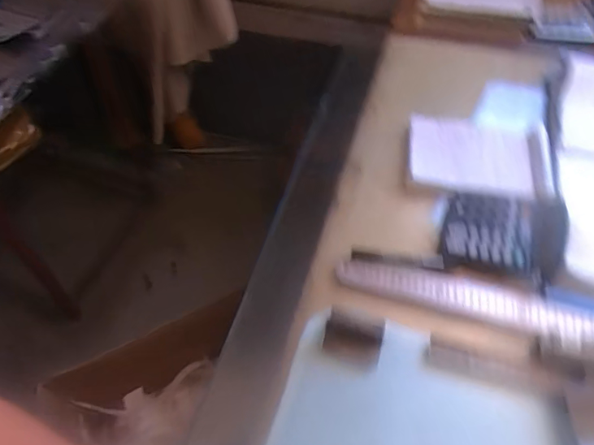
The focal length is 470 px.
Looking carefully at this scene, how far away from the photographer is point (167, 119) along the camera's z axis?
1.677 metres

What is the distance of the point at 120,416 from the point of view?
1.082 meters

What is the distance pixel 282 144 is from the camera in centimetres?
183.8

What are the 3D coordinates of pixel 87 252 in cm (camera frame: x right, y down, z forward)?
(-76.5, 11.1, 167.3)

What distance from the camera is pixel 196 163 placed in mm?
1856

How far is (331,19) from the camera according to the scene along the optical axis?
4.476 feet

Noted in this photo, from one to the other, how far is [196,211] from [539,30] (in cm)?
116.2

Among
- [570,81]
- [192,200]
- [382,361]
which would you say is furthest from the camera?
[192,200]

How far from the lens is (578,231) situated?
71.5cm

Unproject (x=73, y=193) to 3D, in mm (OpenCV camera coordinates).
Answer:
(-858, -111, 1758)

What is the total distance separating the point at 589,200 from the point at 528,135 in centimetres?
13.8

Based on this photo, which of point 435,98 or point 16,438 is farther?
point 435,98

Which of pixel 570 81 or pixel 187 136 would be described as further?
pixel 187 136

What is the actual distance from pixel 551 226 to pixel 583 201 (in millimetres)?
111

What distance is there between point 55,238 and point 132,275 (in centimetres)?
36.8

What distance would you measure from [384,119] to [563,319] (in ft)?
1.286

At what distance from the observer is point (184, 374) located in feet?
3.619

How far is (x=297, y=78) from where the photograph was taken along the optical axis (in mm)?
1523

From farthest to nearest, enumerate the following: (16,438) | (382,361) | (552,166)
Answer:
(552,166)
(382,361)
(16,438)

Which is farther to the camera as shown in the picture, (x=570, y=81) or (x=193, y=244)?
(x=193, y=244)

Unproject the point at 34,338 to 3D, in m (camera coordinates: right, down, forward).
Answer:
(-0.853, 0.376, 1.477)

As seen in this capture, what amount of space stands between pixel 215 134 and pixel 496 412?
1.486 meters

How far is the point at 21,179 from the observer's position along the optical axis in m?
1.740
